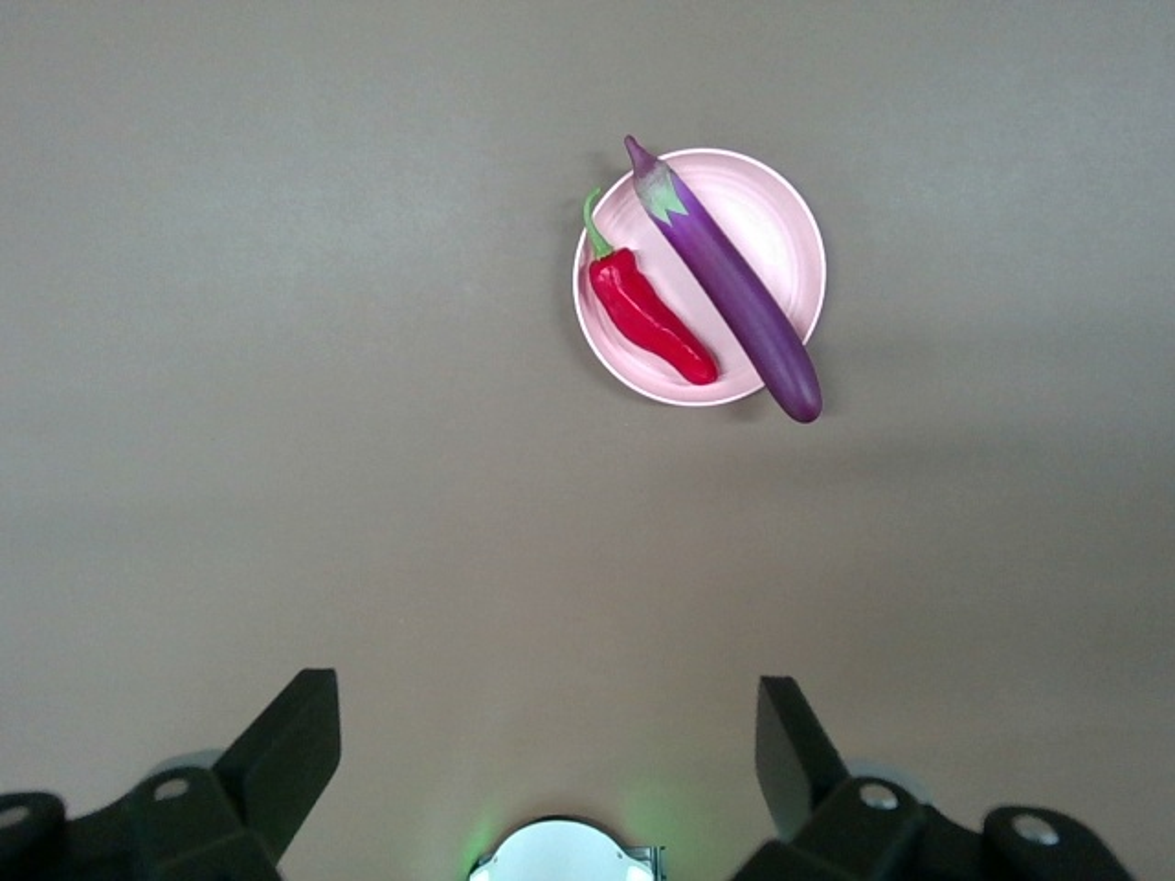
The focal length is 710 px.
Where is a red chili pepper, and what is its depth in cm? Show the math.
Pixel: (634, 307)
Edge pixels: (585, 225), (691, 382)
Size in pixels = √((691 − 585)² + (382 − 225)²) = 189 px
Actual size ≈ 14.8 cm
Depth = focal length × actual size ÷ size in pixels = 710 × 14.8 ÷ 189 = 55.6 cm
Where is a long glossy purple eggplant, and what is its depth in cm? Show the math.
Pixel: (724, 274)
Edge pixels: (628, 137), (819, 413)
Size in pixels = √((819 − 628)² + (413 − 137)²) = 336 px
Actual size ≈ 25.0 cm
Depth = focal length × actual size ÷ size in pixels = 710 × 25.0 ÷ 336 = 52.8 cm
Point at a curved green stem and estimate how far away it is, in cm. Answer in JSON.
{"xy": [601, 248], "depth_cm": 54.5}
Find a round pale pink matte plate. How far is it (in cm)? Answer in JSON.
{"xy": [748, 197], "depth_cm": 55.9}
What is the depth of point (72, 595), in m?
0.662
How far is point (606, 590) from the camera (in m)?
0.653
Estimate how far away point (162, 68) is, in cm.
55.1
